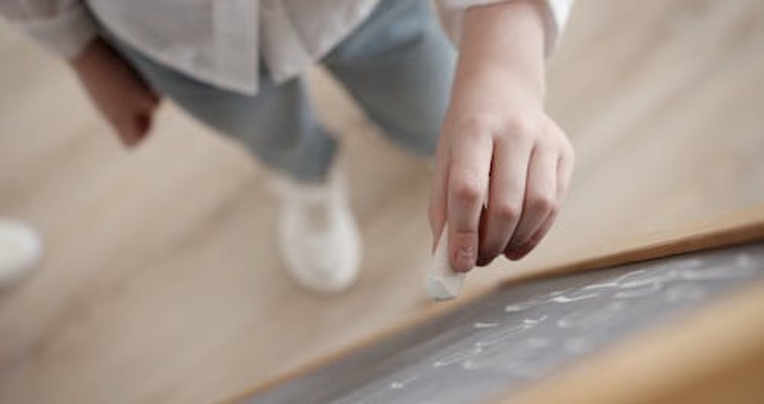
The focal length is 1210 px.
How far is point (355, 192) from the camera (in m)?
1.233
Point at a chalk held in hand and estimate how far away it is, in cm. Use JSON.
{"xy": [443, 273], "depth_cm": 66.0}
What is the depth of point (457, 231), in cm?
64.6
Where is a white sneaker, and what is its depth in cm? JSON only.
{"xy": [318, 233], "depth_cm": 117.2}
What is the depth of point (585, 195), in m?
1.185
